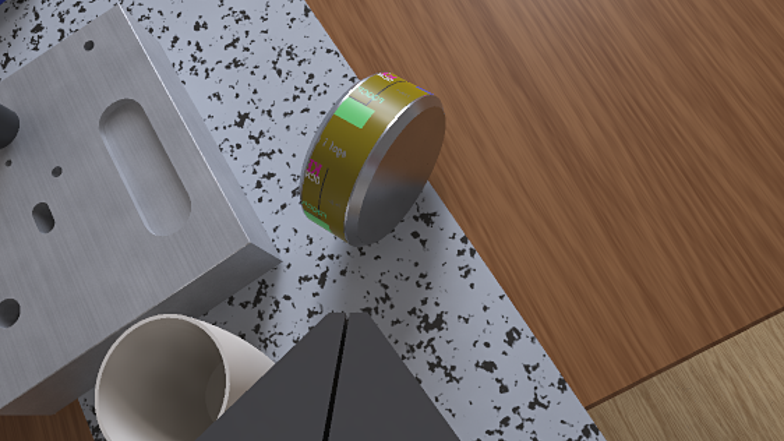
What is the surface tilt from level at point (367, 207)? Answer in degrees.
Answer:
89°
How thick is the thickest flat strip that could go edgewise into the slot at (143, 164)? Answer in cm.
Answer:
2.8 cm
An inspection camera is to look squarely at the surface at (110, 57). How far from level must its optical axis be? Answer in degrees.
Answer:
90°
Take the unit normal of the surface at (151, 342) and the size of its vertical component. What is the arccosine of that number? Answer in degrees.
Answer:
87°
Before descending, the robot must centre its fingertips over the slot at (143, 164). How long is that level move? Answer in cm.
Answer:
19.9 cm
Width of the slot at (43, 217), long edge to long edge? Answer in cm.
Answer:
1.0 cm
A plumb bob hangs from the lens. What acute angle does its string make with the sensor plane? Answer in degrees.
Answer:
71°
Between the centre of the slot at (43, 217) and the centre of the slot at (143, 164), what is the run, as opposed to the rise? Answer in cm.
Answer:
6.2 cm
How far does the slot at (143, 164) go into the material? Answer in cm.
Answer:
0.6 cm
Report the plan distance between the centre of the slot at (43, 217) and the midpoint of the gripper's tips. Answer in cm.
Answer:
23.5 cm
